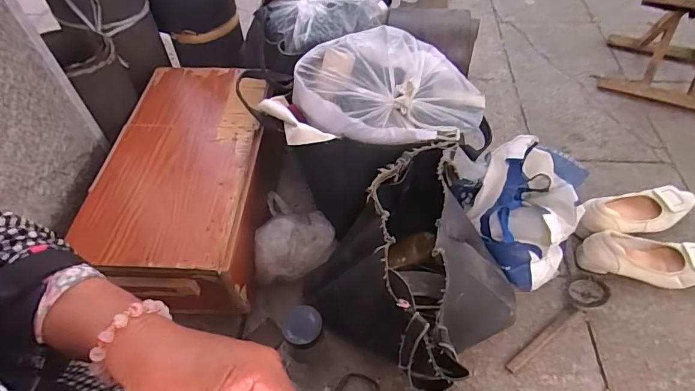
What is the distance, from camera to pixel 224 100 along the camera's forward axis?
82.4cm

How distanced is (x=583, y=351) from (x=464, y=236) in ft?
1.001

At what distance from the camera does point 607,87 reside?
3.461 ft

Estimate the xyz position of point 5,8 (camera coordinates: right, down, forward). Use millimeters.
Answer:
(-454, -249, 564)

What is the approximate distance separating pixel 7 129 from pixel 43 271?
0.444 m

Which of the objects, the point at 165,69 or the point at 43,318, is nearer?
the point at 43,318

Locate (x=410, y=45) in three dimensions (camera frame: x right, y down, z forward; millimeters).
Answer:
(104, -248, 701)

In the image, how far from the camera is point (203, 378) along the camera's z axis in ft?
0.726

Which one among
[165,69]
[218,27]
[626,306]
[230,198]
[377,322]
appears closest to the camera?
[377,322]

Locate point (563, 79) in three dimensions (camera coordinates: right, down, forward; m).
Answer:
(0.552, -0.297, 1.086)

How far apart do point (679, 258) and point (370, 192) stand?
0.594 meters

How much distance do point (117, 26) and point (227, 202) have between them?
0.445 metres

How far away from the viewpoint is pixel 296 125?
2.130 feet

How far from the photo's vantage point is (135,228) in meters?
0.624

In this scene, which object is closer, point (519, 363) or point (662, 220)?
point (519, 363)

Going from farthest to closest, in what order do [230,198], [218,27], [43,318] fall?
[218,27], [230,198], [43,318]

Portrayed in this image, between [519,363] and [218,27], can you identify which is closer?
[519,363]

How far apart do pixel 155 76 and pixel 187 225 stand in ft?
1.310

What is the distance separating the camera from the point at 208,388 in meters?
0.221

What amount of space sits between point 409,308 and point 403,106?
31.3 centimetres

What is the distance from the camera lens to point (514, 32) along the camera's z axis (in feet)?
4.118

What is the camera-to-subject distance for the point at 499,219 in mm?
685

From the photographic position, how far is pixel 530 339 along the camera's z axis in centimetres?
70.3
